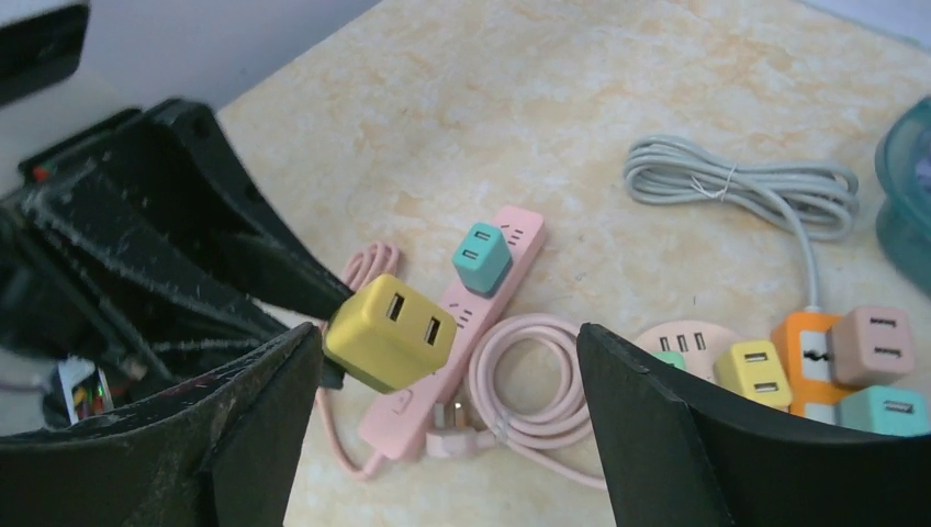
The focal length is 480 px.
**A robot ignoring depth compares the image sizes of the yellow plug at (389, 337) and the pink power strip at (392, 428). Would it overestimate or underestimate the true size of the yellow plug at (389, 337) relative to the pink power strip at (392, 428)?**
overestimate

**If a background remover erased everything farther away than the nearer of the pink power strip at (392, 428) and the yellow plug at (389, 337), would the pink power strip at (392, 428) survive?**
no

